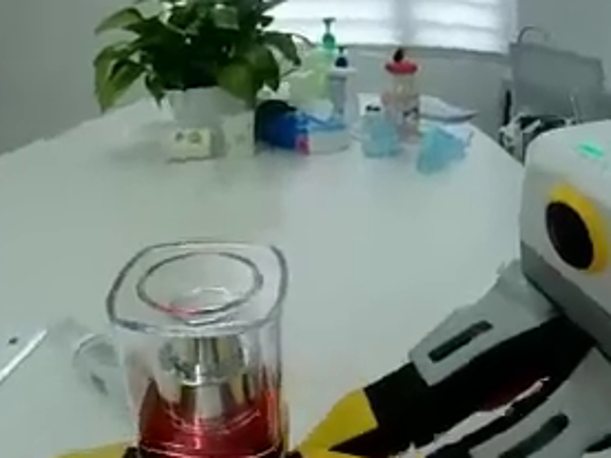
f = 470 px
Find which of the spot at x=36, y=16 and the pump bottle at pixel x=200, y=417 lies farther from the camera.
spot at x=36, y=16
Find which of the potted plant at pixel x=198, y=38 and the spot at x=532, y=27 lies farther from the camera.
spot at x=532, y=27
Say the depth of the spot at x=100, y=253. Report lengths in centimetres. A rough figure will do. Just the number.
48
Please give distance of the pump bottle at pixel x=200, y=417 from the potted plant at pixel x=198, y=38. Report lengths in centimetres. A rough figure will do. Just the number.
78
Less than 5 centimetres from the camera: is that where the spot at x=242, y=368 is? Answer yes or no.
No.
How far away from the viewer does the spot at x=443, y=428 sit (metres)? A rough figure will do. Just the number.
0.17
